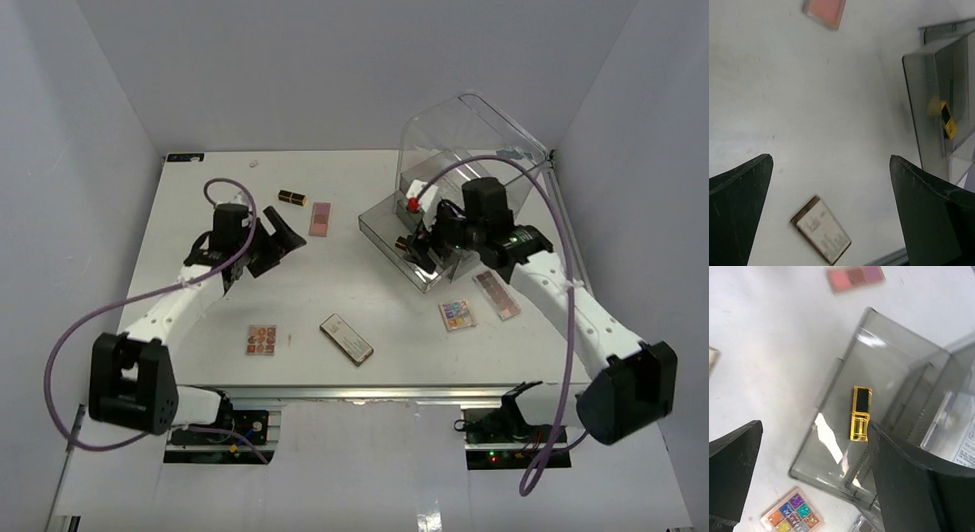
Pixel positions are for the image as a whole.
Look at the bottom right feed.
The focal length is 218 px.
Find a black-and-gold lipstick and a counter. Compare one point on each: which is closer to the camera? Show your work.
Black-and-gold lipstick: pixel (860, 412), depth ≈ 29.2 cm
Counter: pixel (768, 349), depth ≈ 35.9 cm
Depths: 29.2 < 35.9
Closer: black-and-gold lipstick
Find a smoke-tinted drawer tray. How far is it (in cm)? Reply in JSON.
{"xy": [889, 372], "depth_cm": 39.0}
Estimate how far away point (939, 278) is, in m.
0.43
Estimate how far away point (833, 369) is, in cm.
37.3
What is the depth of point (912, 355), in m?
0.40
